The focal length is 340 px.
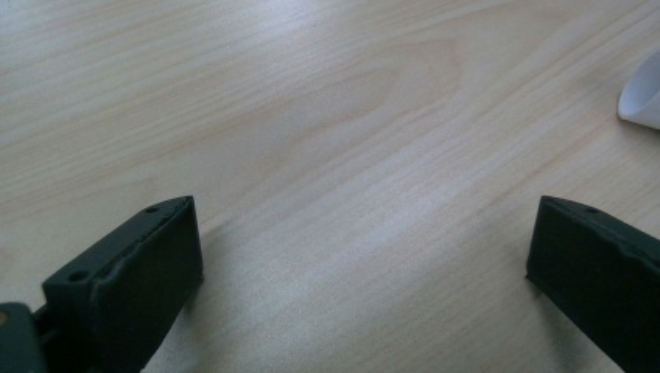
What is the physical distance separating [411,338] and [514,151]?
71mm

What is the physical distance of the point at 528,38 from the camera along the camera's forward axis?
0.457 ft

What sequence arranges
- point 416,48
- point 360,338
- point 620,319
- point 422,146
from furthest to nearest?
point 416,48 > point 422,146 > point 360,338 > point 620,319

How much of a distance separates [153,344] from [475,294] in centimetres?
8.2

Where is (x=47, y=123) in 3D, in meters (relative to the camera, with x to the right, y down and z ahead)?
(-0.101, -0.022, 0.120)

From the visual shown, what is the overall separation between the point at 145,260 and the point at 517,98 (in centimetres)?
13.0

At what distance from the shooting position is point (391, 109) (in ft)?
0.403

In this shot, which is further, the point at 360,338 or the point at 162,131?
the point at 162,131

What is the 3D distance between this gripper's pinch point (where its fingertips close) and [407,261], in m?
0.024

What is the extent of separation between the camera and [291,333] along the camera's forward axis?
0.299ft

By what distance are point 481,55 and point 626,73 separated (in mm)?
55

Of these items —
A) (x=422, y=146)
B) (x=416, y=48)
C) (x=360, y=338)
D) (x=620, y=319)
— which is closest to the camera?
(x=620, y=319)

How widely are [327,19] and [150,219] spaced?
113 mm

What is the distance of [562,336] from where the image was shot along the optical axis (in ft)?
0.297

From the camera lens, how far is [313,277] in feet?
0.319

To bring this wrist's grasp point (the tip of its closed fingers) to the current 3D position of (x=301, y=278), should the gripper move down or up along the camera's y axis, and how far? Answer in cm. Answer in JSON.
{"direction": "down", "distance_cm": 2.0}

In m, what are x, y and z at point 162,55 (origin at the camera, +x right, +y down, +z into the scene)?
(-0.067, -0.053, 0.135)

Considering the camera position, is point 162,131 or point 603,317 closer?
point 603,317

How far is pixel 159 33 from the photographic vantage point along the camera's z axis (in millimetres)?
140

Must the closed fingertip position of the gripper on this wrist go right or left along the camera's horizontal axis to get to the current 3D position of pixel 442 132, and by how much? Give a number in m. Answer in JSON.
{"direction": "right", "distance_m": 0.029}

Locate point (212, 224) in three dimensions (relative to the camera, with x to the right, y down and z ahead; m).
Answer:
(-0.036, 0.012, 0.104)

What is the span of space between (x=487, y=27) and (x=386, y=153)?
3.11 inches

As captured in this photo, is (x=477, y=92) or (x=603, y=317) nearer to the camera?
(x=603, y=317)

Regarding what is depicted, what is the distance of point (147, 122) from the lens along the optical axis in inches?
4.75

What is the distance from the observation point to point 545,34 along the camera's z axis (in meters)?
0.140

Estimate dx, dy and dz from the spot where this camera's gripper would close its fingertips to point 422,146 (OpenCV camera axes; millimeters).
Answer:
(22, -20, 3)

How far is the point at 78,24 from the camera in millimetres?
143
